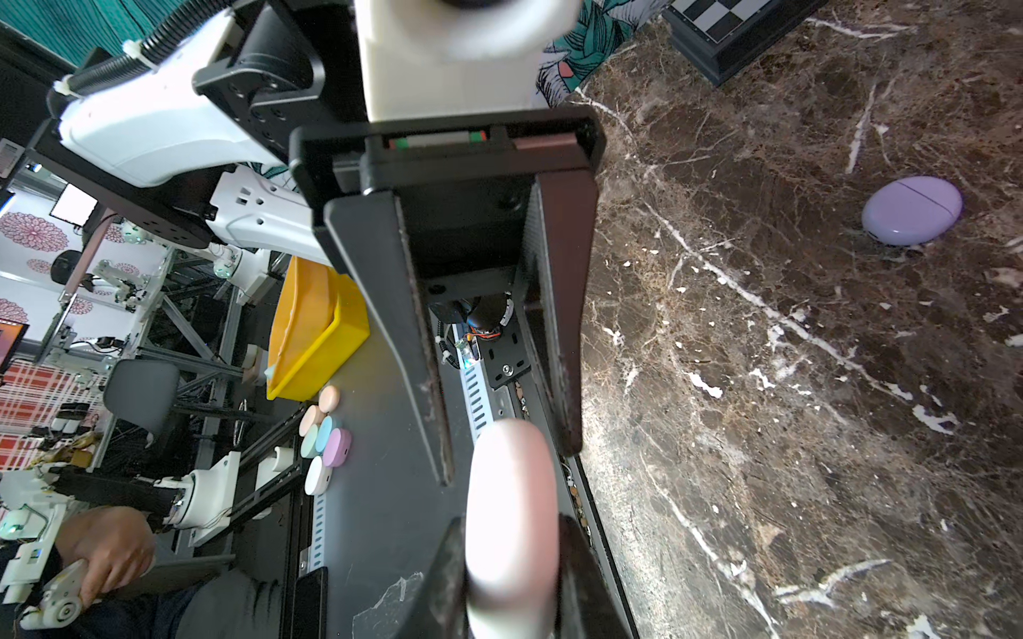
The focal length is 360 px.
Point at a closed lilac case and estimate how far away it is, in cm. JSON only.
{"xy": [912, 211], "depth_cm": 26.3}
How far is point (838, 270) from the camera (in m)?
0.295
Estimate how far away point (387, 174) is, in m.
0.109
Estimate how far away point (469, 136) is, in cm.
12.0
